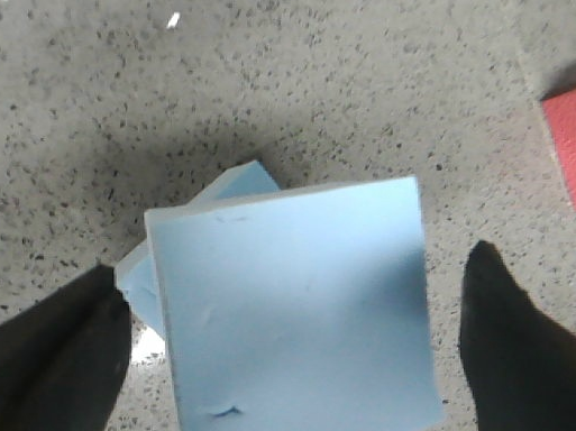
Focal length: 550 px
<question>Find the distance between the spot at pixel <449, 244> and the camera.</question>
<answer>Around 26.3 cm.</answer>
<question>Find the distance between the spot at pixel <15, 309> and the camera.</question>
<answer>Around 21.5 cm.</answer>
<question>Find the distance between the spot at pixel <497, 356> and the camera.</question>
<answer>Around 9.4 cm.</answer>
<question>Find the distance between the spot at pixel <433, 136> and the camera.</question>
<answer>Around 25.9 cm.</answer>
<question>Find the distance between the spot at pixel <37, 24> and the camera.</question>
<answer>Around 21.4 cm.</answer>
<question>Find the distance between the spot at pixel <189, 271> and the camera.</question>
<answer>Around 11.5 cm.</answer>
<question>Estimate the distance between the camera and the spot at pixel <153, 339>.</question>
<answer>It's about 22.8 cm away.</answer>
